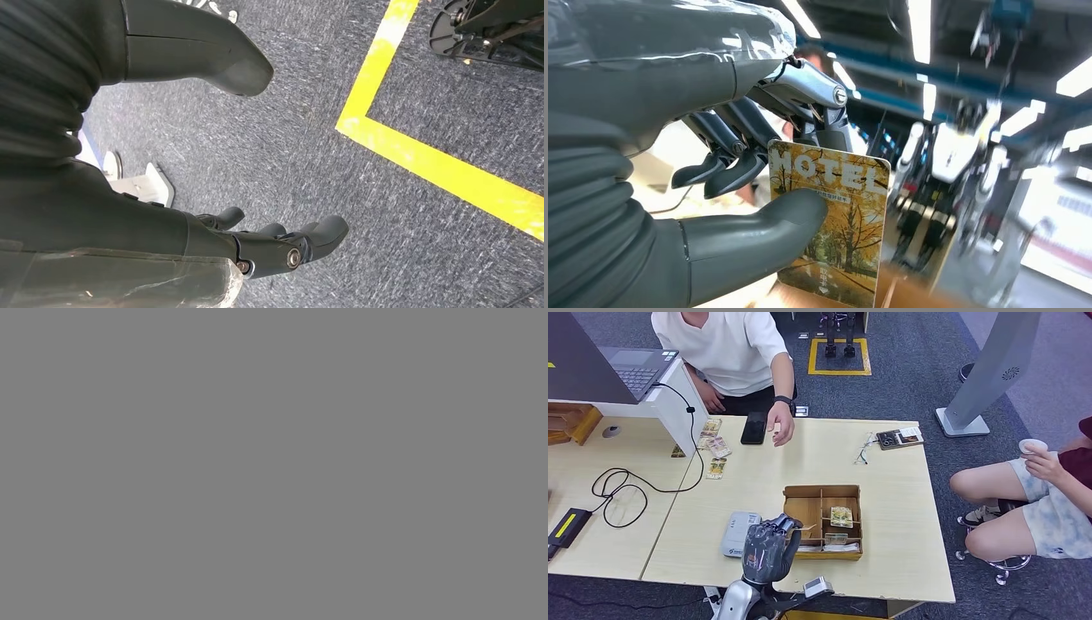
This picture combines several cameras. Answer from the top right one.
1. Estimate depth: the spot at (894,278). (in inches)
9.2 inches
